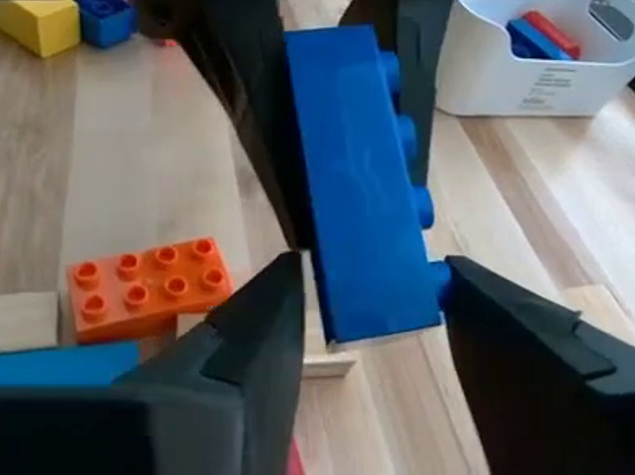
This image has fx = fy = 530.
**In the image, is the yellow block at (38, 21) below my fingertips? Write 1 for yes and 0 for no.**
0

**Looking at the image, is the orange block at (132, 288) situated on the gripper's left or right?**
Left

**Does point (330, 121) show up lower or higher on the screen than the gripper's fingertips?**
Higher

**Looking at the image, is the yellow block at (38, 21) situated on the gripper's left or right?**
Left

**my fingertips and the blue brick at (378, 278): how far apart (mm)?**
About 14 millimetres

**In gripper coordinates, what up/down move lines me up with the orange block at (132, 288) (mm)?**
58 millimetres down

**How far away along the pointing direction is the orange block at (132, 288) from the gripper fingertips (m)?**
About 0.089 metres

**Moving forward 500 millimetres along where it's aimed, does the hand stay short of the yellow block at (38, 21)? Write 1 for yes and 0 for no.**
0

